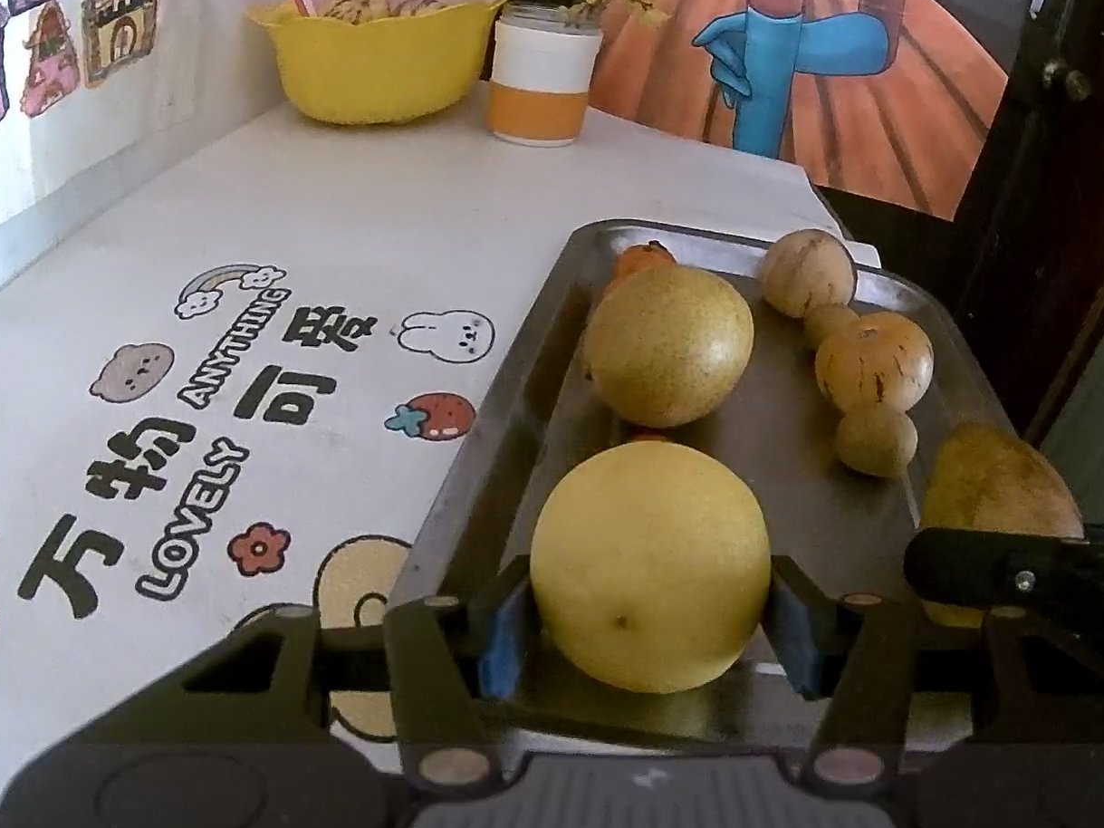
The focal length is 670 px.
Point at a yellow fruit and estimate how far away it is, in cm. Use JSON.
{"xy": [648, 550], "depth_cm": 12.4}
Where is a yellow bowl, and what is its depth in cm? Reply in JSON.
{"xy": [391, 68], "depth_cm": 40.7}
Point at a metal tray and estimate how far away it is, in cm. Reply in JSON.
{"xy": [844, 525], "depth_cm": 21.6}
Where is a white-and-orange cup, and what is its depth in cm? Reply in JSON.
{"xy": [542, 68], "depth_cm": 44.3}
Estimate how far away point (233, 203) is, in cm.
32.4
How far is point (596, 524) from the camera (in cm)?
12.7
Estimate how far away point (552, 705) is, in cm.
14.6
